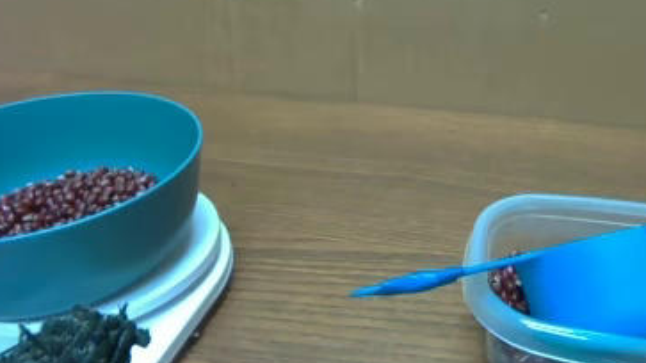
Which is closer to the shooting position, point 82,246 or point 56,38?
point 82,246

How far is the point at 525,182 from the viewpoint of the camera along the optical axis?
1.571ft

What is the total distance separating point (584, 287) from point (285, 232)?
0.791ft

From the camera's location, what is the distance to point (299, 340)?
13.62 inches

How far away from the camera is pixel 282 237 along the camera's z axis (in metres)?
0.433

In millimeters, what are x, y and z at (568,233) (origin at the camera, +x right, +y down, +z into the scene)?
(144, 31, 325)

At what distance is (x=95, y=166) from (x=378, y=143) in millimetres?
249

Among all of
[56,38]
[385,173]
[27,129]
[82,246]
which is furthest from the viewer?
[56,38]

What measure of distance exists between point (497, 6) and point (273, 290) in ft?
1.173

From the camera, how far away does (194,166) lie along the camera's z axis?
336 mm

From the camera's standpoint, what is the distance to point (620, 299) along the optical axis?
23.6 cm

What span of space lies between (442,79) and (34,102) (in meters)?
0.375

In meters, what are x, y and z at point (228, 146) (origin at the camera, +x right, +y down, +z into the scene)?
(-0.086, -0.034, 0.563)

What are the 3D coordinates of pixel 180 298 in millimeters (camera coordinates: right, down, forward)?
(-78, 65, 347)

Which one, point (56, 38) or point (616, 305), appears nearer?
point (616, 305)

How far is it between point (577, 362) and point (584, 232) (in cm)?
10.7

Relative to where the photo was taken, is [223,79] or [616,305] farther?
[223,79]

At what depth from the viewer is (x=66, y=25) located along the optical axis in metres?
0.724

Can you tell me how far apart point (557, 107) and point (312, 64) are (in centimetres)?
27.1

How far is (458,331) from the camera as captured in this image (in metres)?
0.341

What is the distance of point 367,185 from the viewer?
0.488 meters

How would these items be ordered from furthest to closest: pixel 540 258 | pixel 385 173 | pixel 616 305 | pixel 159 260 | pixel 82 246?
pixel 385 173, pixel 159 260, pixel 82 246, pixel 540 258, pixel 616 305

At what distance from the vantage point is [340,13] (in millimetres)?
605
